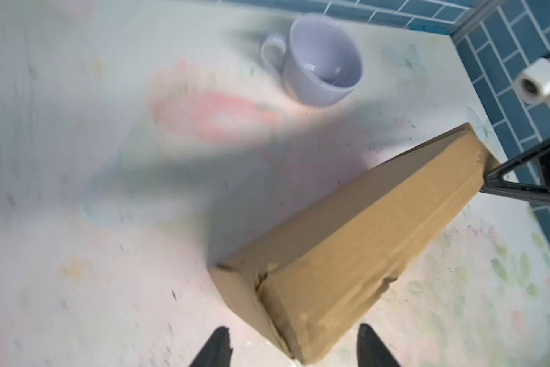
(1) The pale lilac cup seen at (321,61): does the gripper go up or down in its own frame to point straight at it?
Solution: up
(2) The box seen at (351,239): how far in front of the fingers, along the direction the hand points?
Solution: 7.7 centimetres
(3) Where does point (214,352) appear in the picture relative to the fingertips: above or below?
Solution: below
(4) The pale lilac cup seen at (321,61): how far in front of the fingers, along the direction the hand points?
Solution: 38.4 centimetres
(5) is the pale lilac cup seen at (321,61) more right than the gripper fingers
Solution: yes
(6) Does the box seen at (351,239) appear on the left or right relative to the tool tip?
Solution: right
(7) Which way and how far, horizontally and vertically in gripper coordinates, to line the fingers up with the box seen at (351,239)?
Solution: 4.0 centimetres right and 2.3 centimetres down
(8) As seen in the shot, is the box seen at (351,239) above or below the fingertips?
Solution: above
